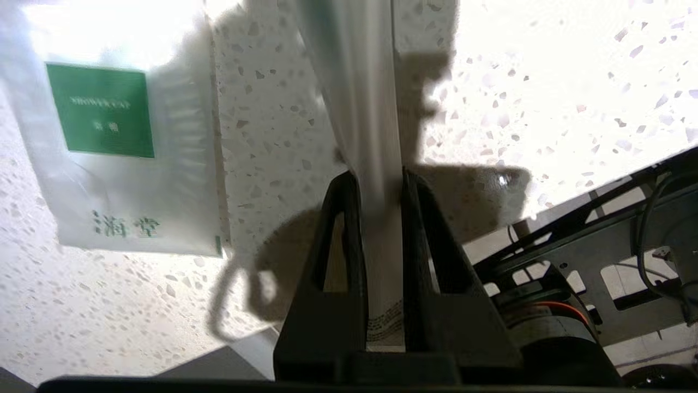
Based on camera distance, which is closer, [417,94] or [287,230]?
[417,94]

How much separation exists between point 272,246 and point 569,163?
4.62 inches

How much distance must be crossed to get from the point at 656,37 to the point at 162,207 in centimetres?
16.7

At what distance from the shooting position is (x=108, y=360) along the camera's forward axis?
0.201 m

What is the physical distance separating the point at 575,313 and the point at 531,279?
0.140ft

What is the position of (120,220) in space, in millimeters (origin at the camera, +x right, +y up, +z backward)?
(-84, -7, -129)

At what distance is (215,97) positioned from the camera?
0.390ft

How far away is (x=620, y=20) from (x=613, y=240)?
0.251 metres

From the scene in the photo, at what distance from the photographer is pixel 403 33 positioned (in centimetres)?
10.6

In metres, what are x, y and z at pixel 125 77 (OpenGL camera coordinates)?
(-0.071, 0.040, -0.113)

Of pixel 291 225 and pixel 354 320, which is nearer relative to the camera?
pixel 354 320

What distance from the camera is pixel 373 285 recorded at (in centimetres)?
13.9

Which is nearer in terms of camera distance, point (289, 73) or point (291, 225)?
point (289, 73)

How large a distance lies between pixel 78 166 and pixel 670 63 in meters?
0.194

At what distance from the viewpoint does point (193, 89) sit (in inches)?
4.57

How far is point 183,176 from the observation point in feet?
0.429

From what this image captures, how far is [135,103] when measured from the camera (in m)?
0.116

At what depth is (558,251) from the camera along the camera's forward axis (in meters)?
0.303

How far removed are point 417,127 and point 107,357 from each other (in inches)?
8.28

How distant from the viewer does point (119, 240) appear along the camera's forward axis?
132mm

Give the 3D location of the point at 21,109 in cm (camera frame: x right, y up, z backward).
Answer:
(-11.0, 3.1, -11.8)

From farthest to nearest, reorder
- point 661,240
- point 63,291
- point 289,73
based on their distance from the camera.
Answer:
point 661,240, point 63,291, point 289,73

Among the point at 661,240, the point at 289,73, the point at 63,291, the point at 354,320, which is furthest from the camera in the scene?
the point at 661,240
